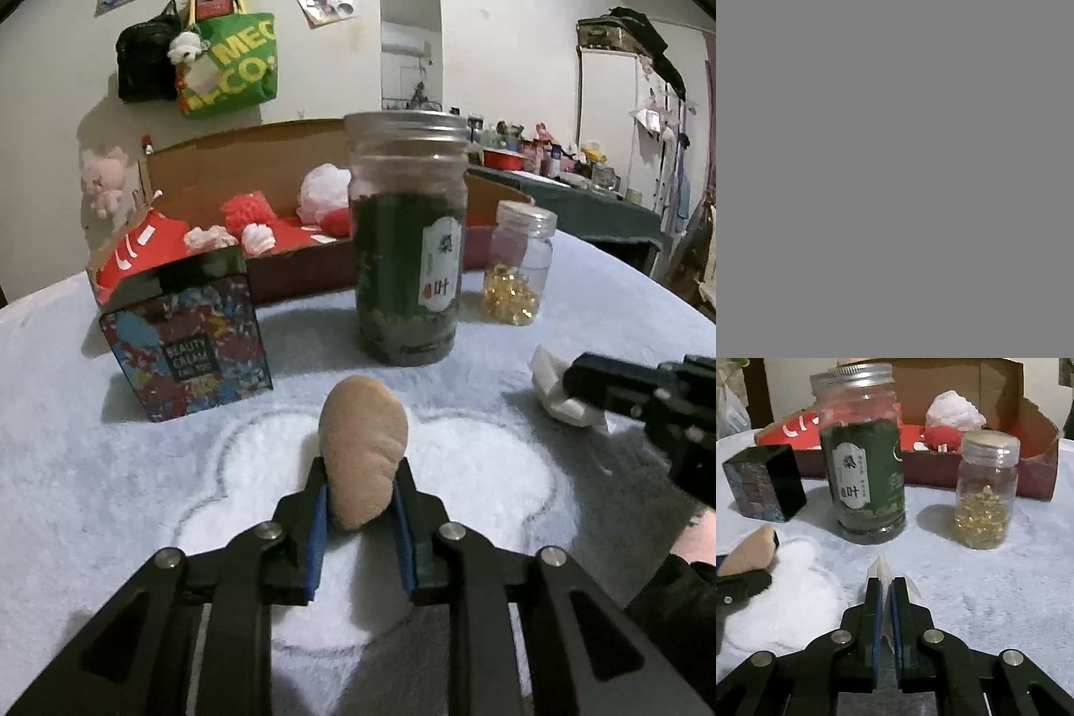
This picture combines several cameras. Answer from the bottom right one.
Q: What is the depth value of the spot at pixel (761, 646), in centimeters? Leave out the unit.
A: 12.4
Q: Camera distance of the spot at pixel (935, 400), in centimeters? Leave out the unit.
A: 38.4
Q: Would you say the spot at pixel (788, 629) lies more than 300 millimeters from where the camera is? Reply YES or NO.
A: NO
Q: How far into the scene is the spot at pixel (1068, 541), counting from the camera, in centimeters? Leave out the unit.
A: 17.6
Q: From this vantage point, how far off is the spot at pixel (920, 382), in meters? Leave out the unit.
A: 0.410
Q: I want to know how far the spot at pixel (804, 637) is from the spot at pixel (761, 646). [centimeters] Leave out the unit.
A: 2.7
